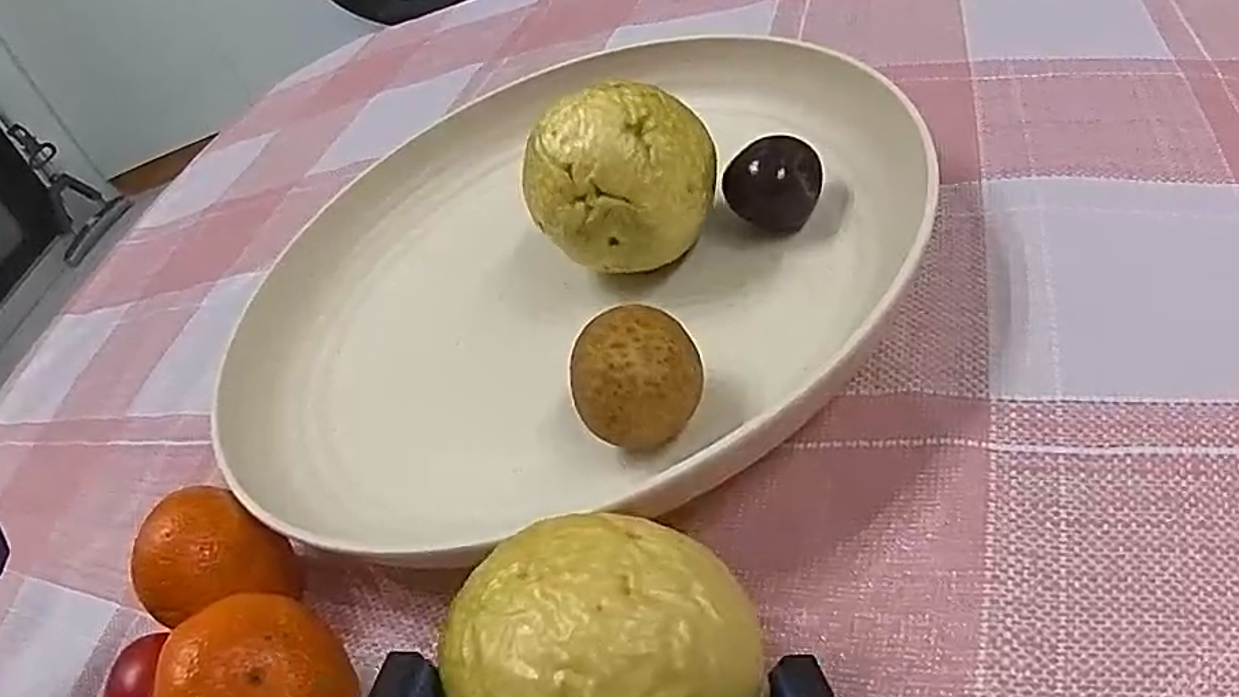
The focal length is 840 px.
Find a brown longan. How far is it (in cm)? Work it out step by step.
Pixel: (637, 375)
Opposite edges: (604, 440), (668, 313)
Apparent size = sqrt((668 - 604)^2 + (440 - 313)^2) = 142 px
Actual size ≈ 2.8 cm
Distance from the camera = focal length * actual size / apparent size = 840 * 2.8 / 142 = 16.6 cm
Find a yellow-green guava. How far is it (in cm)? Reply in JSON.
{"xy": [603, 670], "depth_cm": 9.9}
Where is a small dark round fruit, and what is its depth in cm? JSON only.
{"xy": [773, 184], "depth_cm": 19.0}
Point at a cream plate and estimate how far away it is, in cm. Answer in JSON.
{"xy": [423, 402], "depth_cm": 21.4}
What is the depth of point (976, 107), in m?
0.214
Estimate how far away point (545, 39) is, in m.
0.363
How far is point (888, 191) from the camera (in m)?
0.184
